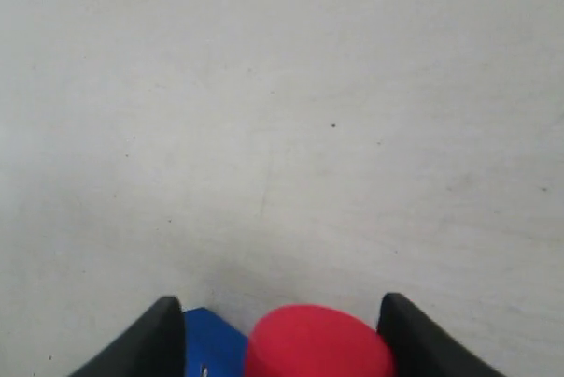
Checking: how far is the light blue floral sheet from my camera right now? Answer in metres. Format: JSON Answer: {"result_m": null}
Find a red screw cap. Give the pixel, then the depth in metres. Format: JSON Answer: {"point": [317, 373], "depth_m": 0.089}
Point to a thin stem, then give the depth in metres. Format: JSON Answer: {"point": null, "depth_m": null}
